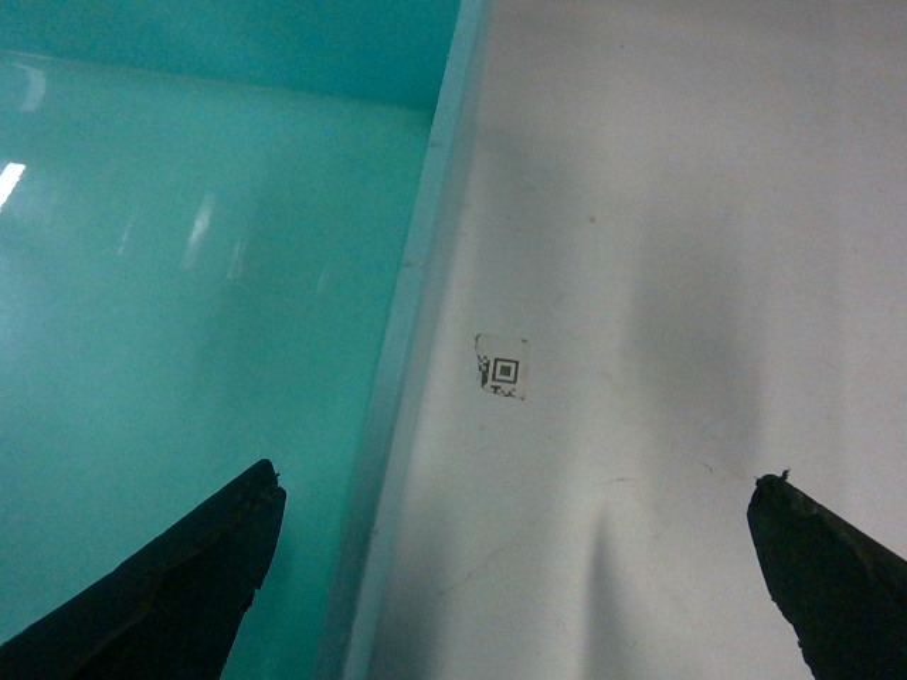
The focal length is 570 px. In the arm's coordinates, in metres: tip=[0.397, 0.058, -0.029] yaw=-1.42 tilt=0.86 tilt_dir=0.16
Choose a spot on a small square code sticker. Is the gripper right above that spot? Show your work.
Small square code sticker: pixel (502, 371)
Spot straight below the gripper: (497, 508)
Offset right in the picture ≈ 0.001 m
Offset up in the picture ≈ 0.042 m
Picture right, in the arm's axes = (cos(yaw), sin(yaw)) = (cos(-1.42), sin(-1.42)) = (0.150, -0.989)
Picture up, in the arm's axes = (-sin(yaw), cos(yaw)) = (0.989, 0.150)
Move = offset right × picture right + offset up × picture up = 0.001 × (0.150, -0.989) + 0.042 × (0.989, 0.150) = (0.042, 0.005) m
Target = tip + move = (0.397, 0.058) + (0.042, 0.005) = (0.439, 0.063) m
Length of the move = √(0.042² + 0.005²) = 0.042 m
Lined up (within 0.02 m)? 0.042 ≥ 0.02, so no
